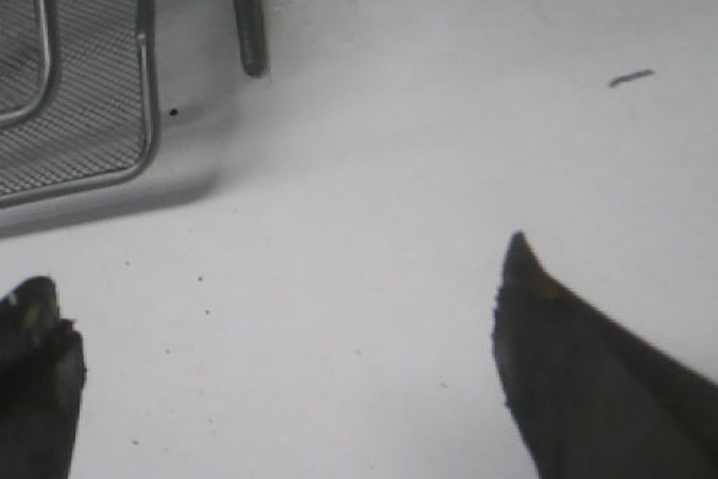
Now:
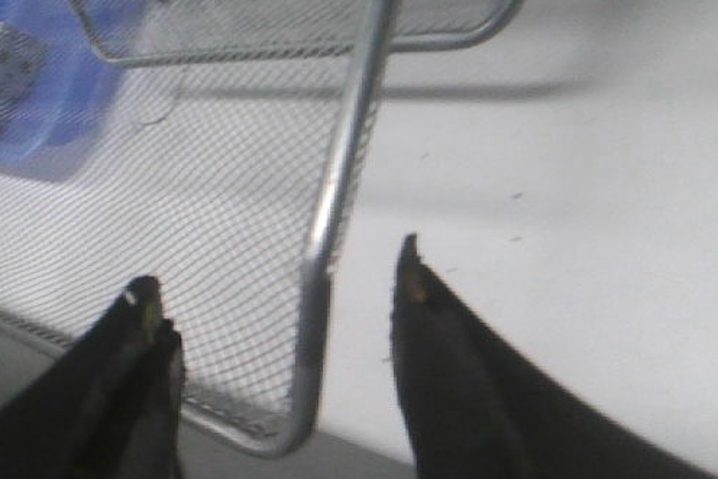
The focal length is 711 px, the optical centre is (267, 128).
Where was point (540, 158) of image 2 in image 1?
[206, 245]
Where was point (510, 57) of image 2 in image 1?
[171, 172]
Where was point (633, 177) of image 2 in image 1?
[265, 244]
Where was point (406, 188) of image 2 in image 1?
[117, 293]
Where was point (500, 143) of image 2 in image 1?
[177, 240]
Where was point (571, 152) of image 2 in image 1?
[225, 236]
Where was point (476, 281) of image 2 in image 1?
[182, 350]
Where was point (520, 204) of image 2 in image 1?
[200, 283]
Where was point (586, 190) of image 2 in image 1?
[240, 261]
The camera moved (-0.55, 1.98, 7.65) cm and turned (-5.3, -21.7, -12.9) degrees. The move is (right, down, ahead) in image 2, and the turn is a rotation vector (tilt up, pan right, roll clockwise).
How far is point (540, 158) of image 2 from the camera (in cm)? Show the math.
Same point in image 1: (206, 245)
Lens distortion: small
Corrected for the turn = (206, 245) rotated by (5.3, 21.7, 12.9) degrees = (460, 195)
Parallax in x = 460 - 540 = -80 px
Pixels from centre = 460 - 267 = 193 px
Depth = (focal length × move right - pixels from centre × move ahead) / parallax = (711 × (-0.55) - 193 × 7.65) / (-80) = (-391.05 - 1476.45) / (-80) = -1867.5 / (-80) = 23.3 cm
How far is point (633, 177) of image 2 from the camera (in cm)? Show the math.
Same point in image 1: (265, 244)
Lens distortion: small
Corrected for the turn = (265, 244) rotated by (5.3, 21.7, 12.9) degrees = (523, 211)
Parallax in x = 523 - 633 = -110 px
Pixels from centre = 523 - 267 = 256 px
Depth = (focal length × move right - pixels from centre × move ahead) / parallax = (711 × (-0.55) - 256 × 7.65) / (-110) = (-391.05 - 1958.4) / (-110) = -2349.45 / (-110) = 21.4 cm
